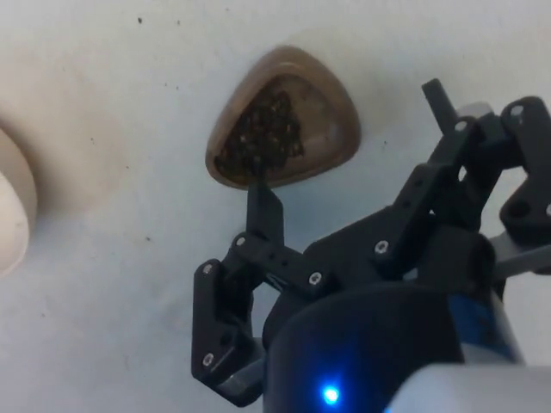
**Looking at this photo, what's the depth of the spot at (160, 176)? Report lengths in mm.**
343

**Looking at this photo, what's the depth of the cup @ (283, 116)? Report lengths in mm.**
307

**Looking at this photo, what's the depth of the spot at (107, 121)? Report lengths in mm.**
320

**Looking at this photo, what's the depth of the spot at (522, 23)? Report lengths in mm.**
276

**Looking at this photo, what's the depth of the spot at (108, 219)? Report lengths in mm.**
366

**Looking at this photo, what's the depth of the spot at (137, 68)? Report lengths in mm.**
299

